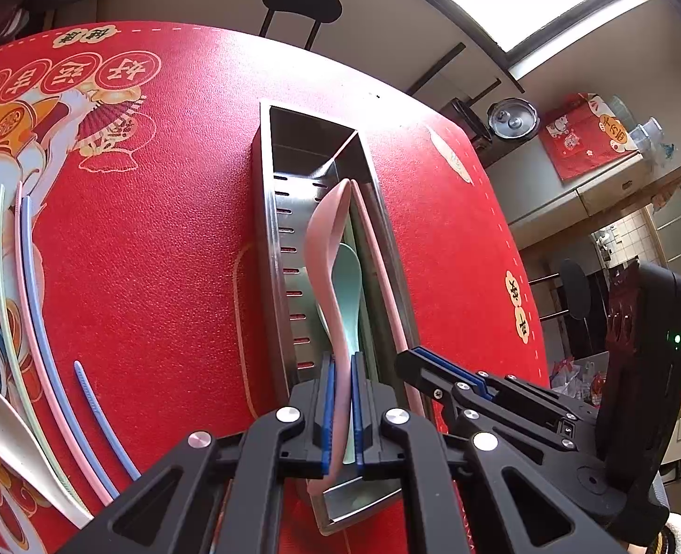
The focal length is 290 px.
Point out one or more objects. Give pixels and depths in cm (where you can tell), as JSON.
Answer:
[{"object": "white spoon", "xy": [11, 437]}, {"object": "pink spoon", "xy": [324, 254], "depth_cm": 12.0}]

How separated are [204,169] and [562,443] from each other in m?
0.267

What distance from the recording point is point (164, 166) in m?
0.168

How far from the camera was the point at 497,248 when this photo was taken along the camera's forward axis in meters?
0.403

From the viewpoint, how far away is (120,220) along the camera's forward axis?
0.141m

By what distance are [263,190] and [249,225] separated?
39 millimetres

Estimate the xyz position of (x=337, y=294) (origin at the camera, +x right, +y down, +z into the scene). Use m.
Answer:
(-0.002, 0.011, 0.191)

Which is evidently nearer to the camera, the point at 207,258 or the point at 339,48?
the point at 207,258

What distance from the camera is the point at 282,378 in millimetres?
141

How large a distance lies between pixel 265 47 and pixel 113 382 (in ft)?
1.325

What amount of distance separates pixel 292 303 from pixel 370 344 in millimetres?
64

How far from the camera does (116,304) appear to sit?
0.126 metres

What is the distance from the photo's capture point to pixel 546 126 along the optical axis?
4.022ft

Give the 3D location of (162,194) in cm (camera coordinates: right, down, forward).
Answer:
(-12.0, -5.7, 16.2)

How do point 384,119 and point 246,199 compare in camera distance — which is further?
point 384,119

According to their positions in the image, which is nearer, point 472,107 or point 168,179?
point 168,179

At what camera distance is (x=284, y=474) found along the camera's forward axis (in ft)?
0.210

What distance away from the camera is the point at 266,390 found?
0.158 metres
